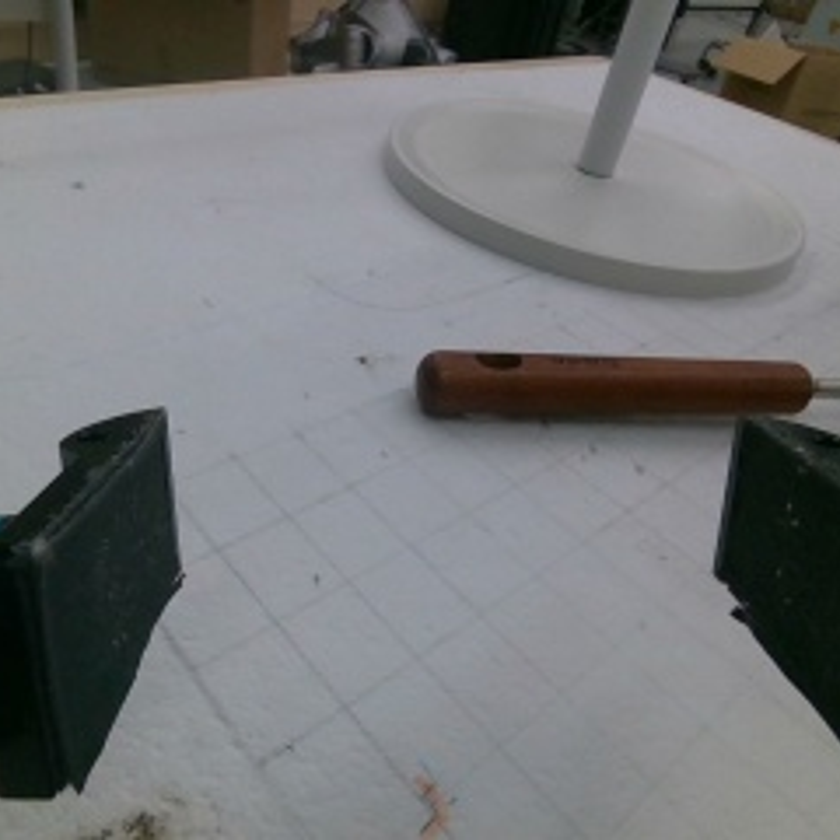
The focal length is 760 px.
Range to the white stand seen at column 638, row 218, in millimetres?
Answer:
about 343 millimetres
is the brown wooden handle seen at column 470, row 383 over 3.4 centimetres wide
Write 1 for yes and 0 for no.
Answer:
0
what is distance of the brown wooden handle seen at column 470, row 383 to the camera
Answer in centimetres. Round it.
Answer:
about 22 centimetres
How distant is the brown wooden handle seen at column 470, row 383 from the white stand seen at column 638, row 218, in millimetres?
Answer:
about 174 millimetres
